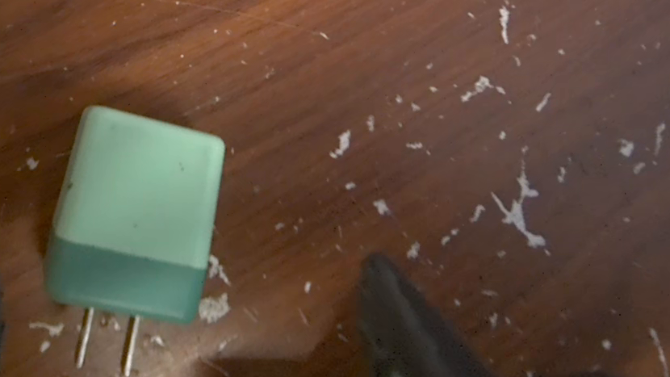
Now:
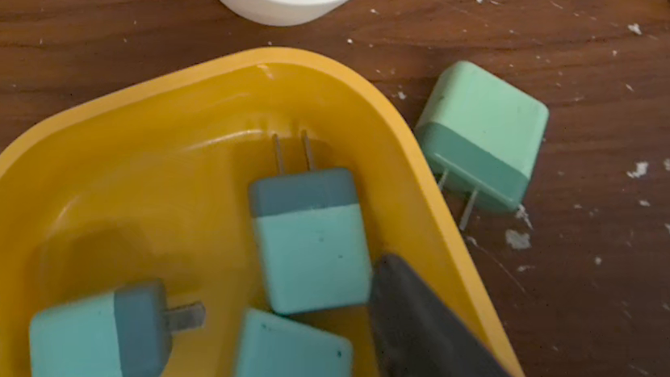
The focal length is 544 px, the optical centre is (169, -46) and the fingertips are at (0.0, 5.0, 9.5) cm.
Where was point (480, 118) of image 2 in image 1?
[128, 206]
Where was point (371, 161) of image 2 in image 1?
out of view
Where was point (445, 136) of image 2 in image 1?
[79, 256]
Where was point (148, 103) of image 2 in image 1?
out of view
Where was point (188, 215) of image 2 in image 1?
out of view
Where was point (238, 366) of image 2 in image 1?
out of view
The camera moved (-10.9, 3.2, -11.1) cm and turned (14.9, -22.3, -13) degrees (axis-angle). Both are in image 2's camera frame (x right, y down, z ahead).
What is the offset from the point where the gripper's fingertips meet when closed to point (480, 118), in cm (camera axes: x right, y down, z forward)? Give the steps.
Match in image 1: (128, 206)
Lens distortion: small
Without the rotation = (128, 206) rotated by (-14.9, 22.3, 13) degrees = (269, 424)
Parallax in y = 424 - 118 = 306 px
Pixels from centre = 424 - (-46) = 470 px
Depth = (focal length · move down - pixels from centre · move ahead) / parallax = (544 · 3.2 - 470 · (-11.1)) / 306 = (1740.8 - (-5217)) / 306 = 6957.8 / 306 = 22.7 cm
Right of the camera ≈ 13.0 cm
Down from the camera ≈ 6.3 cm
From the fingertips = (right, down, depth) - fingertips = (13.0, 6.3, 22.7) - (0.0, 5.0, 9.5) = (13.0, 1.3, 13.2) cm
Between the fingers? no
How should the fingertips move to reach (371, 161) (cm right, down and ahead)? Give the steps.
Match in image 1: out of view, so can't triangulate
Estimated depth ≈ 20.9 cm
Right of the camera ≈ 7.8 cm
Down from the camera ≈ 7.4 cm
From the fingertips = (right, down, depth) - fingertips = (7.8, 7.4, 20.9) - (0.0, 5.0, 9.5) = (7.8, 2.4, 11.4) cm
Between the fingers? no
